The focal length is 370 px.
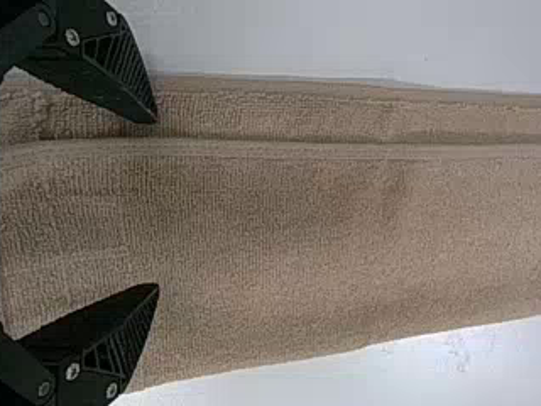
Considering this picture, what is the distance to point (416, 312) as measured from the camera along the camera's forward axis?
26.7 cm

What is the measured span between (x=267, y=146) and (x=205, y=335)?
0.399 feet

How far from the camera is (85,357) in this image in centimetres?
13.3

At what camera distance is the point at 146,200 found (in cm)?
20.1

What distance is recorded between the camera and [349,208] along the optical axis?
0.227 metres

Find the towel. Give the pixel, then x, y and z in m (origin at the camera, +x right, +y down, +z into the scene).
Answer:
(315, 229), at (0.028, 0.016, 0.226)

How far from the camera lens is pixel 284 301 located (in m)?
0.236

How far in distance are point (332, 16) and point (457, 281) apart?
207 mm

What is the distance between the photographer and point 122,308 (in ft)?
0.547

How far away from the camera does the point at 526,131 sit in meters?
0.241

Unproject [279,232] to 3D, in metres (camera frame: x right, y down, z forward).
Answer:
(0.006, 0.018, 0.221)

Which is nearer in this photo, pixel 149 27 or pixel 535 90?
pixel 149 27

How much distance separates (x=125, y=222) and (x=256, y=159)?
77mm

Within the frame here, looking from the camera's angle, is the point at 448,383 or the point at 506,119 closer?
the point at 506,119

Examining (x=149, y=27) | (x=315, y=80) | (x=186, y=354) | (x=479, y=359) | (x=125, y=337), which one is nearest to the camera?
(x=125, y=337)

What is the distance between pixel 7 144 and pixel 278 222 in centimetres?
13.8

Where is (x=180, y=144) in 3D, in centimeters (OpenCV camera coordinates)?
(-4.7, -3.0, 19.5)

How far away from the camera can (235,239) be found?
8.54 inches
